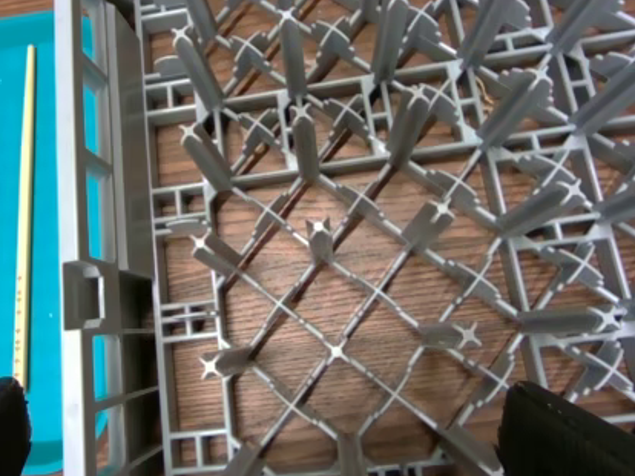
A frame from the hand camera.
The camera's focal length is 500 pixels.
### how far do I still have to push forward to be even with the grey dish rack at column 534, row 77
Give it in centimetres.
about 15.0 centimetres

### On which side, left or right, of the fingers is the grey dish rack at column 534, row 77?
right

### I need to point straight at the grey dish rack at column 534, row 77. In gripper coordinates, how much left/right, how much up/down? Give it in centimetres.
11.7 centimetres right, 4.0 centimetres up

